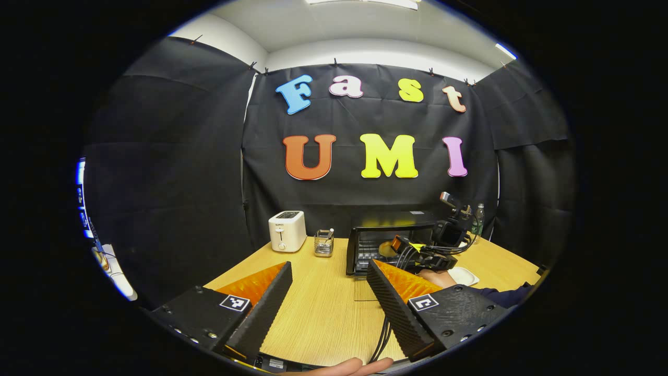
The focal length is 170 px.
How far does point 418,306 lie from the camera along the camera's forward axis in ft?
0.188

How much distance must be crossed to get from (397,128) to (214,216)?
1.143 metres

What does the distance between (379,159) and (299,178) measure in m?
0.449

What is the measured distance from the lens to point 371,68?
85.9 cm

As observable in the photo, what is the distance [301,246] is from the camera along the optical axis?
682 millimetres

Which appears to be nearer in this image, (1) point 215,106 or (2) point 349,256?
(2) point 349,256

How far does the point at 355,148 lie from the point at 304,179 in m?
0.340

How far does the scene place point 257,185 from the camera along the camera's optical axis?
91.7cm

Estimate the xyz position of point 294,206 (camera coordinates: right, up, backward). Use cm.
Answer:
(-20.6, -9.2, -90.2)

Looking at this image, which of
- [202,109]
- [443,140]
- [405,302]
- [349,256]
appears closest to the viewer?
[405,302]

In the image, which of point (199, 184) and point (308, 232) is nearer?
point (199, 184)

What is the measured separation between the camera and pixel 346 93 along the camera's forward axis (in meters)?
0.888

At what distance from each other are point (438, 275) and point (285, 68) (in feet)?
4.964

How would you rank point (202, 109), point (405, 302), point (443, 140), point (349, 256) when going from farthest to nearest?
point (443, 140), point (202, 109), point (349, 256), point (405, 302)

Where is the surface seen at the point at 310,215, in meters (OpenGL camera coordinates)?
(-0.112, -0.152, -0.895)

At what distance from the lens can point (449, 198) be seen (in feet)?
0.997

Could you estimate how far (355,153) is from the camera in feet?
2.871

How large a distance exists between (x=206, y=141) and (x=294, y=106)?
57.2cm

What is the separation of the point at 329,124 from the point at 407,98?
579mm

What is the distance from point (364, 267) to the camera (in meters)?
0.445

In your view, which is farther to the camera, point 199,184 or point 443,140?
point 443,140

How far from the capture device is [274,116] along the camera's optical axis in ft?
2.945

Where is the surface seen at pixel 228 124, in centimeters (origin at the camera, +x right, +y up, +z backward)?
(-57.6, 42.7, -73.2)
